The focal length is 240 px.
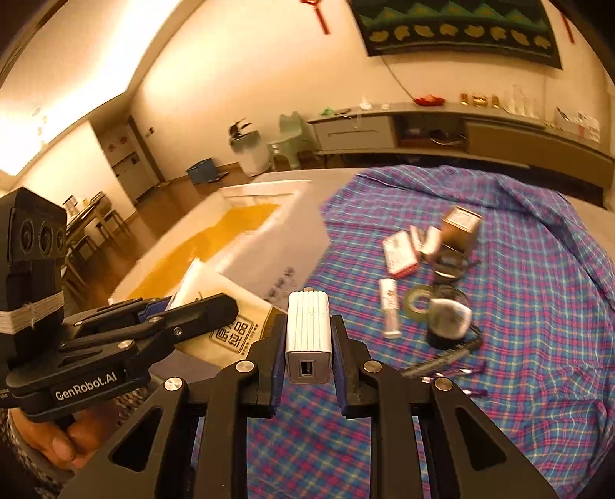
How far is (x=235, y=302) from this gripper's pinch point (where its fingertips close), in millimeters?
46

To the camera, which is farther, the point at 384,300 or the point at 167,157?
the point at 167,157

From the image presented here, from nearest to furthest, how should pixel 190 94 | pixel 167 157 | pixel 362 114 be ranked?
1. pixel 362 114
2. pixel 190 94
3. pixel 167 157

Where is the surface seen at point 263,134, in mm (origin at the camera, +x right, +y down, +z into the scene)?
(-463, -1352, 2258)

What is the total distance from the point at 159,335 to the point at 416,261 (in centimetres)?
27.7

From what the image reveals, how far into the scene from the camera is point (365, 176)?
0.495 m

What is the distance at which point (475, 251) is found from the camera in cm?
27.7

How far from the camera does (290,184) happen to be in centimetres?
33.6

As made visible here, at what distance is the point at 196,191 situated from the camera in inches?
112.63

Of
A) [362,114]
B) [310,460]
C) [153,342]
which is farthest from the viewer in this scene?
[362,114]

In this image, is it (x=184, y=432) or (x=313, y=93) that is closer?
(x=184, y=432)

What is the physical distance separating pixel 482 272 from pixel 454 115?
1.284 meters

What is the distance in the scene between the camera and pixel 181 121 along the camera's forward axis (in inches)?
109.77

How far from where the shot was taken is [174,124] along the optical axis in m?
2.916

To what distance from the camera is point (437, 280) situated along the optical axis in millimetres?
240

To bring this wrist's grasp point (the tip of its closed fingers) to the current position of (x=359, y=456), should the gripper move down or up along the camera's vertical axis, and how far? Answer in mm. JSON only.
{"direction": "down", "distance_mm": 141}

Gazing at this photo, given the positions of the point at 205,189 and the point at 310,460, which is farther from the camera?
the point at 205,189

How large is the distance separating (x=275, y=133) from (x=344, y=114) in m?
1.013

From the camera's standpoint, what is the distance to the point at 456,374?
180 mm

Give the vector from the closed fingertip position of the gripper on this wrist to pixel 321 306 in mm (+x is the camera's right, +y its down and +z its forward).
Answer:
(6, -14, -11)

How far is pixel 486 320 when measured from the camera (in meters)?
0.203

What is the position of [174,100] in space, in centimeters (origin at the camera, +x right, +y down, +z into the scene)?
(-197.7, -238.2, 251.3)

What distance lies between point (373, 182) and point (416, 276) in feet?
0.922

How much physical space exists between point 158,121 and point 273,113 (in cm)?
273.9

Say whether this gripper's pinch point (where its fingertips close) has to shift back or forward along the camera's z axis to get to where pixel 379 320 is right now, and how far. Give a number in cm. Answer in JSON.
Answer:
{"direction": "forward", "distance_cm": 13.2}

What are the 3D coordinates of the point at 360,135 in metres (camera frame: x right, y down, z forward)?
(0.364, -0.858, 1.434)

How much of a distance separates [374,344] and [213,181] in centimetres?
317.6
